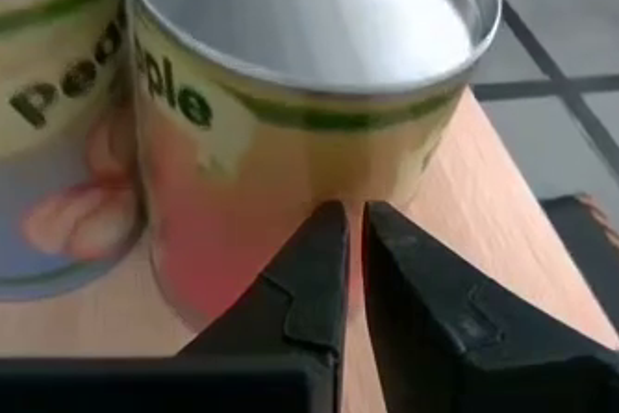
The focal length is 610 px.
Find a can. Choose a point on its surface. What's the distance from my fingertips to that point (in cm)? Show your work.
Where the fingertips would meet: pixel (363, 239), depth ≈ 10.9 cm
Can: pixel (314, 2), depth ≈ 11.3 cm
Ahead = object depth − fingertip depth = 11.3 − 10.9 = 0.4 cm
Right of the fingertips ≈ -0.9 cm
Down from the fingertips ≈ -4.4 cm
Straight-line distance = √(ahead² + right² + down²) = √(0.4² + (-0.9)² + (-4.4)²) = 4.5 cm
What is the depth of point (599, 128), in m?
1.653
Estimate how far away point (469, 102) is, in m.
0.236
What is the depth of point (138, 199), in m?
0.165
